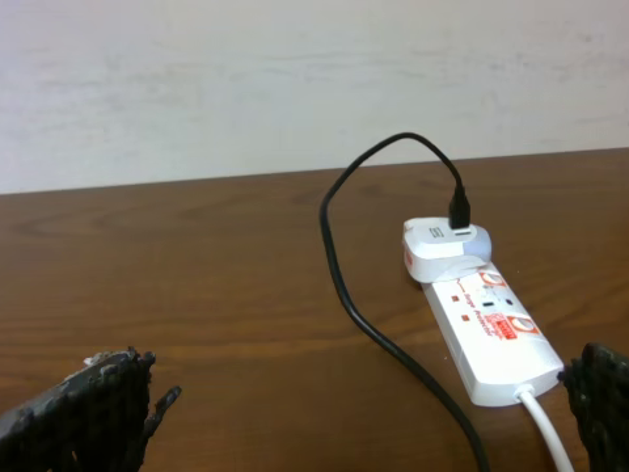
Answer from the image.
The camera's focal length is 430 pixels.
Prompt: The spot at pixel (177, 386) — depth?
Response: 0.313 m

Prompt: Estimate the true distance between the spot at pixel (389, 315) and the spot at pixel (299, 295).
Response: 0.084 m

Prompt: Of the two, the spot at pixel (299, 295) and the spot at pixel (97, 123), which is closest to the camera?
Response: The spot at pixel (299, 295)

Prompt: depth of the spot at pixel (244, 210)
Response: 0.538 m

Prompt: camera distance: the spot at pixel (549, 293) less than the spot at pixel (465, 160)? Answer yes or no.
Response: Yes

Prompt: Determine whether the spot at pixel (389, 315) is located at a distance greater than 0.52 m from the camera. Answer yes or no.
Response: No

